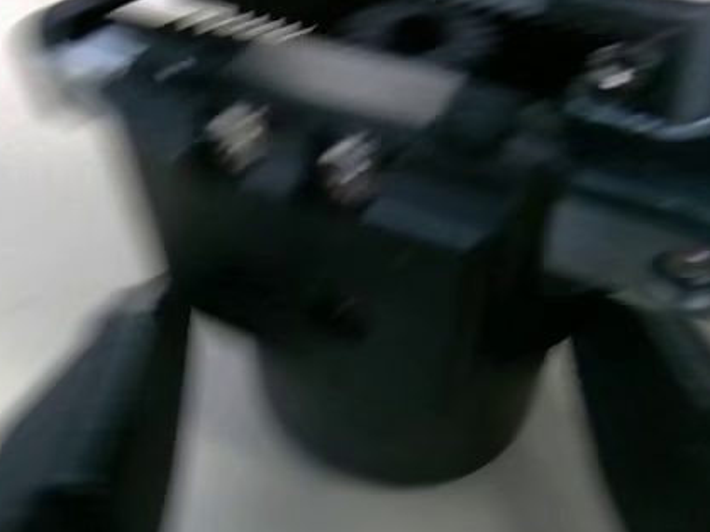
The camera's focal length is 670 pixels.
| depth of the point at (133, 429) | 6.5 cm |
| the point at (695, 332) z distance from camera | 7.3 cm |
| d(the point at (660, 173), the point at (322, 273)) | 3.1 cm |
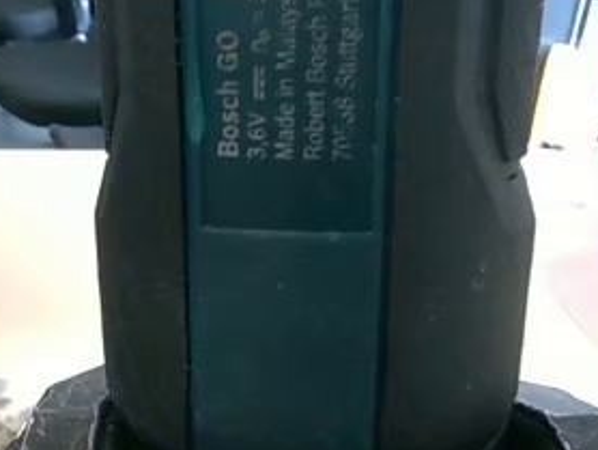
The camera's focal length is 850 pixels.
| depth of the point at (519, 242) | 6.9 cm |
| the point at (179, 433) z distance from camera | 6.9 cm |
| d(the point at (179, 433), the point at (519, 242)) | 3.2 cm |
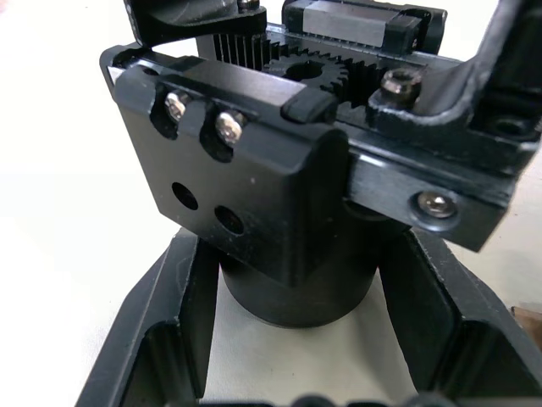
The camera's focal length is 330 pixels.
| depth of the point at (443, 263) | 6.4 cm |
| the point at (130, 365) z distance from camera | 5.1 cm |
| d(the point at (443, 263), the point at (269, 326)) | 4.6 cm |
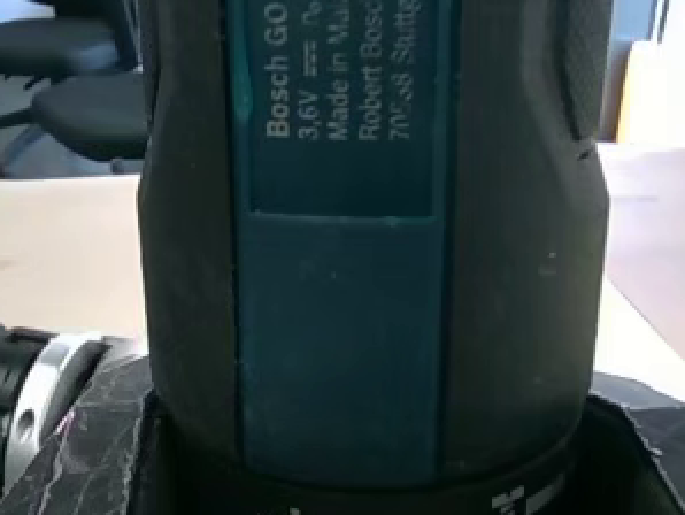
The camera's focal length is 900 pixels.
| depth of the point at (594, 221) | 6.9 cm |
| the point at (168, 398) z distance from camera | 7.4 cm |
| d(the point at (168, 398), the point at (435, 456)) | 2.2 cm |
